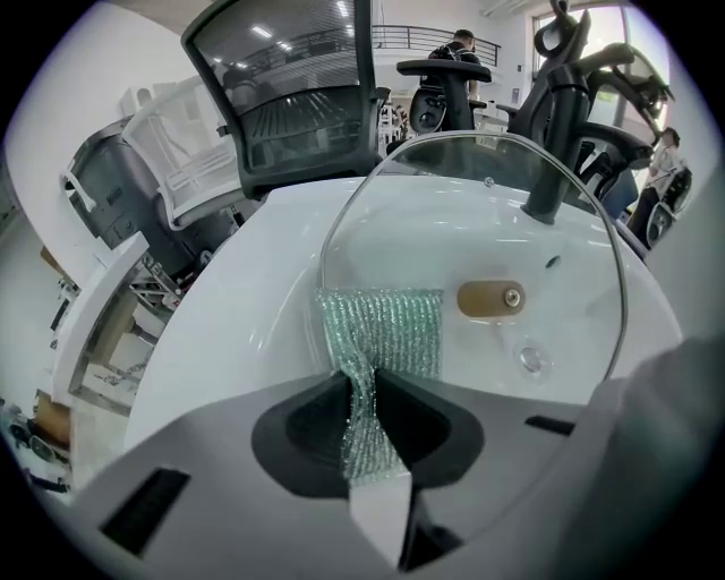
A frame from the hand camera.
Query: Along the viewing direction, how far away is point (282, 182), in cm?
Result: 45.1 centimetres
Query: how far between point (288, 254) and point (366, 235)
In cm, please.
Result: 6.5 centimetres
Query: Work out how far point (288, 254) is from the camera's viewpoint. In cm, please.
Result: 12.6 centimetres
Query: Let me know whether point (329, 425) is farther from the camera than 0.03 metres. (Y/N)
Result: Y
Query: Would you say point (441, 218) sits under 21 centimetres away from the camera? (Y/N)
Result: Y
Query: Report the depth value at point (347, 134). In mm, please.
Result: 381 millimetres
